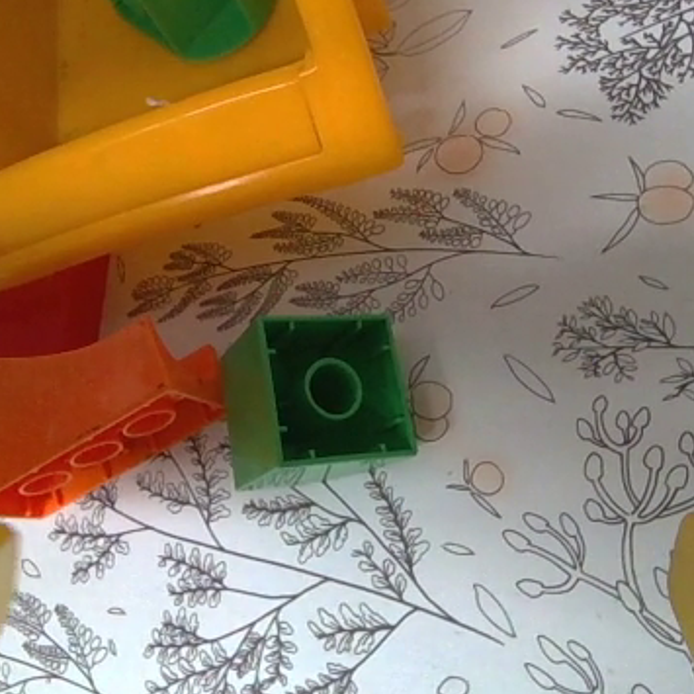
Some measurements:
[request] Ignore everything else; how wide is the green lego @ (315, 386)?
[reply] The green lego @ (315, 386) measures 39 mm across.
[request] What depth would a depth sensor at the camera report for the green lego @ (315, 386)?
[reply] Measured from the camera, the green lego @ (315, 386) is 163 mm away.
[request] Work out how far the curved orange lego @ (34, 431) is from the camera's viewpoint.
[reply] From where the picture was taken, the curved orange lego @ (34, 431) is about 173 mm away.
